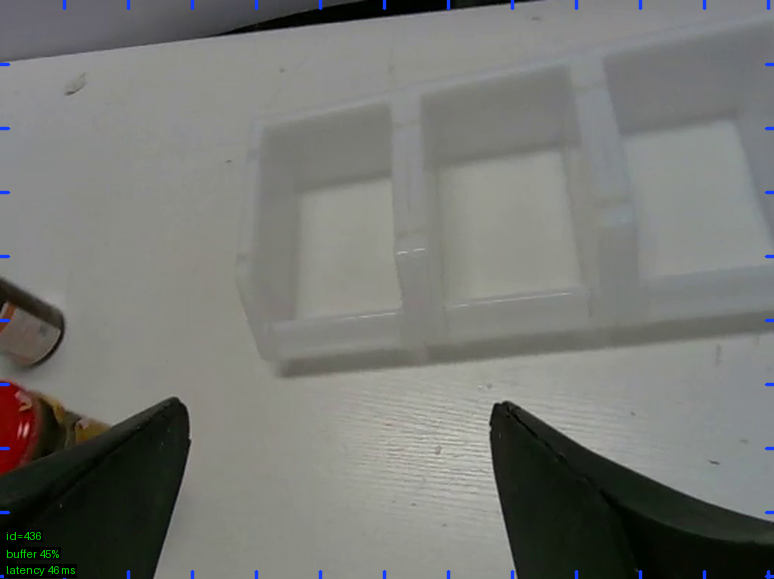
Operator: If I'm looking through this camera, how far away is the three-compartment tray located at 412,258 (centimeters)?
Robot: 35.5 cm.
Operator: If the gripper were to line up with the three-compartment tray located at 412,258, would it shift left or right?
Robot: Right.
